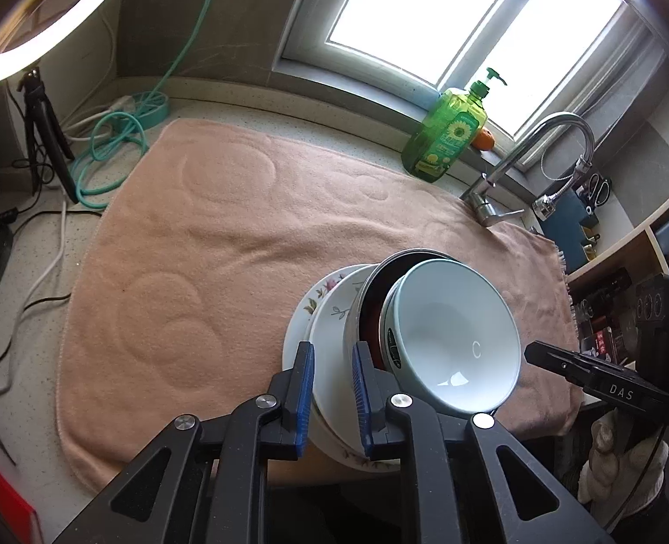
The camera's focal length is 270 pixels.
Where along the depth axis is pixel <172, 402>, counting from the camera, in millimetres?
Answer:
172
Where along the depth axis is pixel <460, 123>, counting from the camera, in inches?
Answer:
15.4
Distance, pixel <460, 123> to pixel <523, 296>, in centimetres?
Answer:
34.1
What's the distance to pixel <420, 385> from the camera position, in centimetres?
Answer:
12.6
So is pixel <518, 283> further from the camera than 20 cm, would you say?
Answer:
Yes
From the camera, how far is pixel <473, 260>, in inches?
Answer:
15.7
